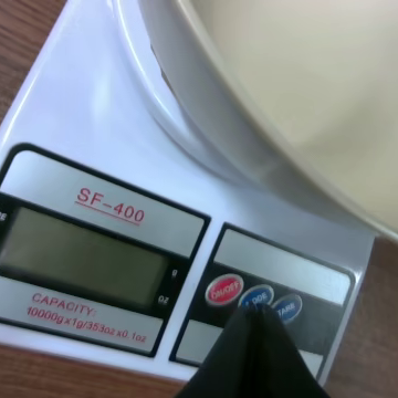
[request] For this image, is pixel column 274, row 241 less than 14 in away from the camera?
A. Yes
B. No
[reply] A.
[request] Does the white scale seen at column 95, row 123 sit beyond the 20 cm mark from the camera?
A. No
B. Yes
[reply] A.
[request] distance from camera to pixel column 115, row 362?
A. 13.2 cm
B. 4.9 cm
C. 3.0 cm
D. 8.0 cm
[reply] A.
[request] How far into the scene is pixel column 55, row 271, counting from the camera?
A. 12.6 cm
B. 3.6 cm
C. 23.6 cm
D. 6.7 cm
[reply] A.
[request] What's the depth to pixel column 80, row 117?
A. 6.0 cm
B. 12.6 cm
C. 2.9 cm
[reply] B.
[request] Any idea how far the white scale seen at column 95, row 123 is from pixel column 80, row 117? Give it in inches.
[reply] 0.2 in
